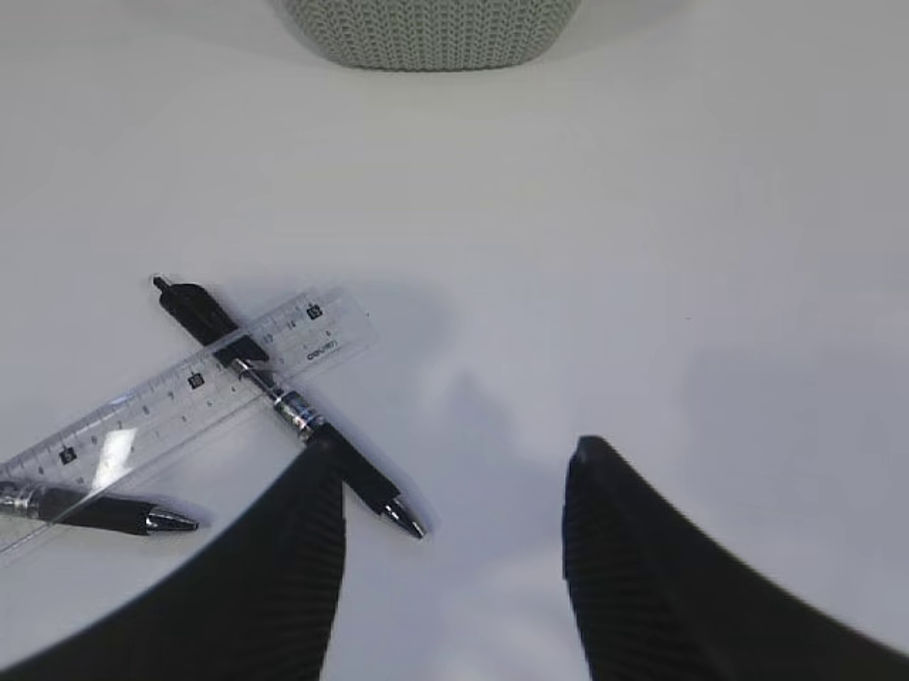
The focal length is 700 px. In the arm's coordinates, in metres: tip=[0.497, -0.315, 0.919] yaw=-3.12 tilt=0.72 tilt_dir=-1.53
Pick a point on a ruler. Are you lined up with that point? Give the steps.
Ruler: at (185, 383)
Going straight down, the gripper lands at: (451, 491)
Gap right in the picture: about -0.099 m
Gap up in the picture: about 0.040 m
Picture right, in the arm's axes = (cos(yaw), sin(yaw)) = (cos(-3.12), sin(-3.12)) = (-1.000, -0.022)
Picture up, in the arm's axes = (-sin(yaw), cos(yaw)) = (0.022, -1.000)
Move = gap right * picture right + gap up * picture up = -0.099 * (-1.000, -0.022) + 0.040 * (0.022, -1.000) = (0.100, -0.038) m
Goal = tip + move = (0.497, -0.315) + (0.100, -0.038) = (0.597, -0.353) m
Distance to move = sqrt(0.100^2 + (-0.038)^2) = 0.107 m
Lined up (within 0.02 m)? 0.107 >= 0.02, so no
